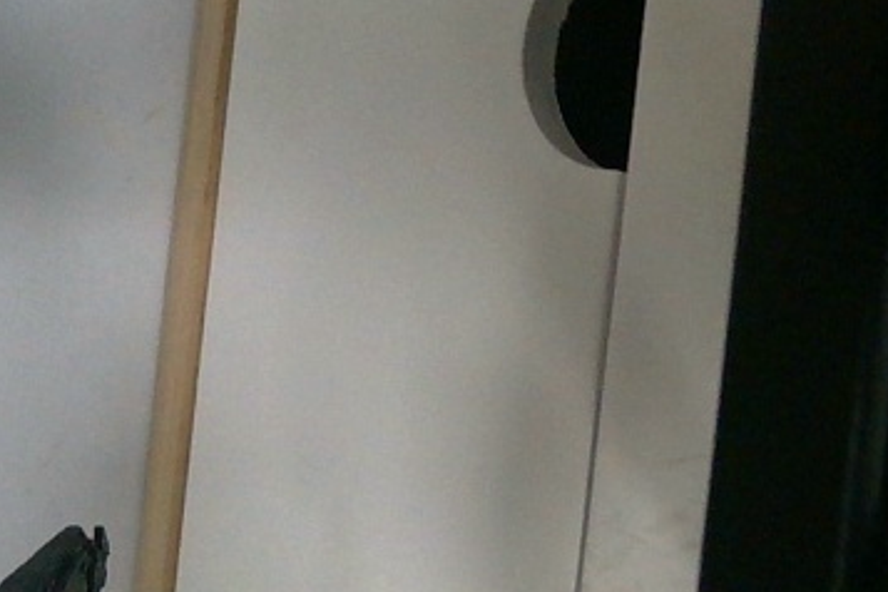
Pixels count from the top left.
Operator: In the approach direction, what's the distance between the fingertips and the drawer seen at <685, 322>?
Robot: About 1.5 inches.
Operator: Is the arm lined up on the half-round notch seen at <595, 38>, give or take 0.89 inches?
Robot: No.
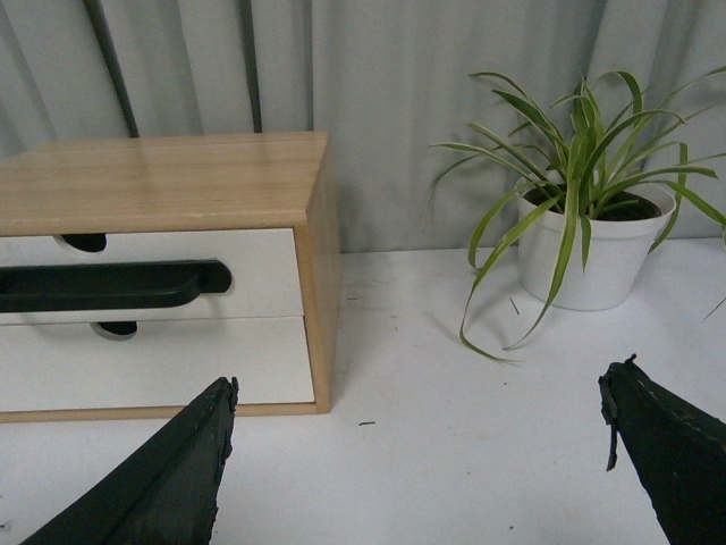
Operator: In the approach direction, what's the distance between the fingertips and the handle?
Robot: About 8.1 inches.
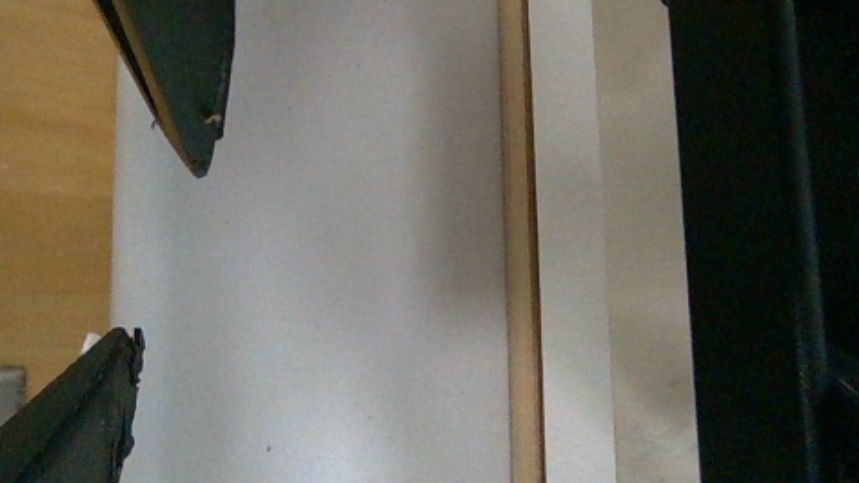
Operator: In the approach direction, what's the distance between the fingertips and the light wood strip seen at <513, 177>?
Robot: About 7.4 inches.
